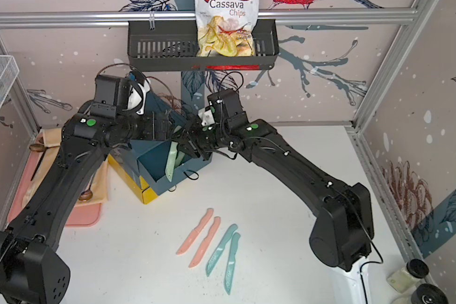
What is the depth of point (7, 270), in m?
0.489
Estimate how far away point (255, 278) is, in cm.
88.2
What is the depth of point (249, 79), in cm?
116.4
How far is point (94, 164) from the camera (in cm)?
56.2
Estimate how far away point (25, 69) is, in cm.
108.0
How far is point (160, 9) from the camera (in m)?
0.968
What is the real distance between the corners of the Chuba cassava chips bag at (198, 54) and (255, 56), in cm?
14.8
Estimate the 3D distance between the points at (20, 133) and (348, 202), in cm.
105.5
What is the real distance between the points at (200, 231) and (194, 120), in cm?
33.9
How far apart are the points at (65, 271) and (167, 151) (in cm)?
41.8
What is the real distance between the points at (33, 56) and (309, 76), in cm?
91.0
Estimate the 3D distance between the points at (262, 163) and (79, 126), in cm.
34.7
